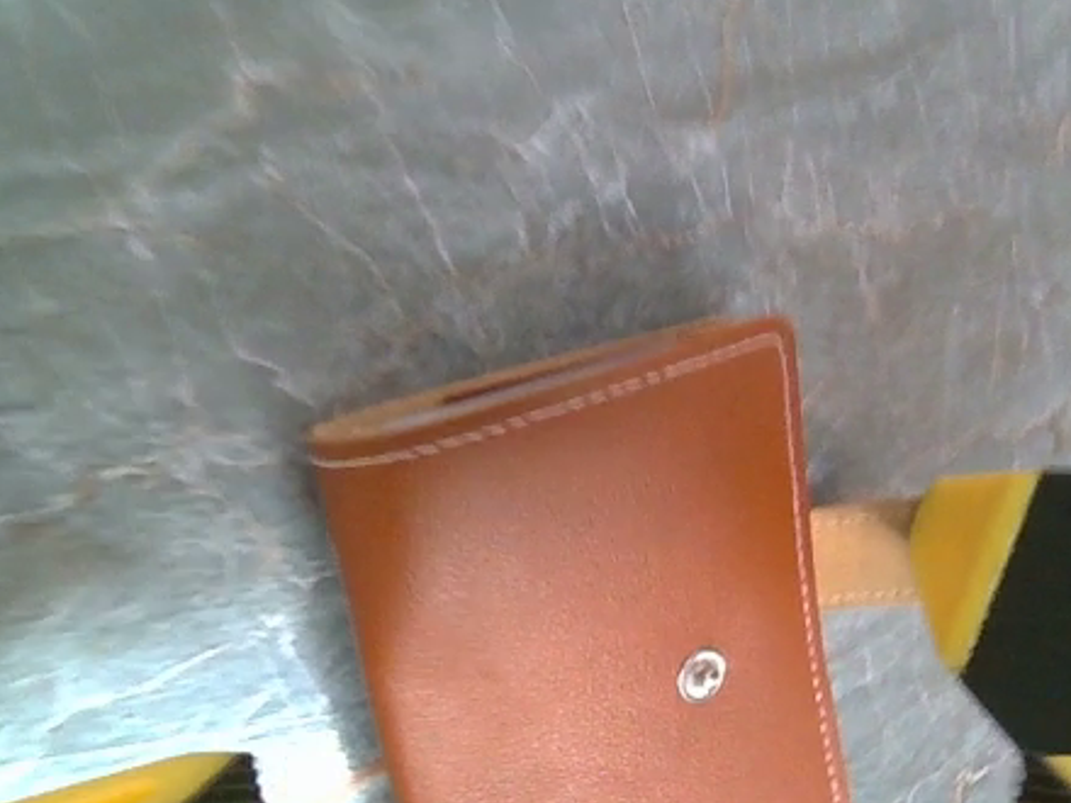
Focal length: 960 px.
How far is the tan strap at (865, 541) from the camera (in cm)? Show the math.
Real span ≈ 2.0 cm
Endpoints: (862, 504), (871, 604)
Span in the image = √((871 − 862)² + (604 − 504)²) = 100 px
Distance from the camera = focal length × real span ÷ span in the image = 960 × 2.0 ÷ 100 = 19.2 cm
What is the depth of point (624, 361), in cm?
13.4
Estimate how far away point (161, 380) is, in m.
0.117
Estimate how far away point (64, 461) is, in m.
0.112
